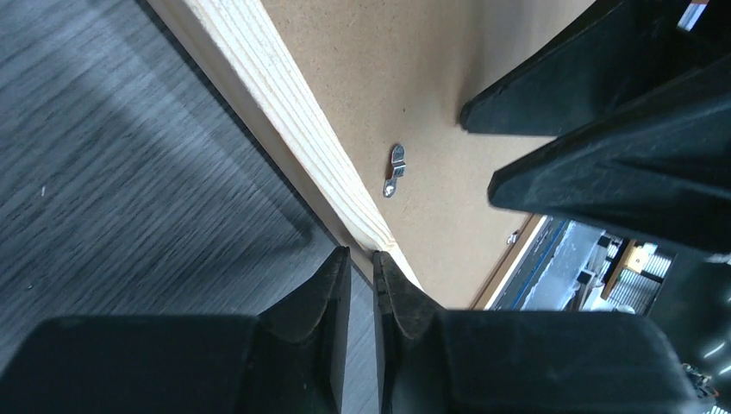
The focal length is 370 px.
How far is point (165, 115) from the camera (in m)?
0.091
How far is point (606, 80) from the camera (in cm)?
15.7
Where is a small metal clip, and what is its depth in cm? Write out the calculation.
Location: (396, 153)
Edge pixels: (390, 197), (401, 145)
Span in pixels = √((401 − 390)² + (197 − 145)²) = 53 px
Actual span ≈ 2.2 cm
Depth = focal length × actual span / span in pixels = 370 × 2.2 / 53 = 15.4 cm
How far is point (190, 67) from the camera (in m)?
0.091
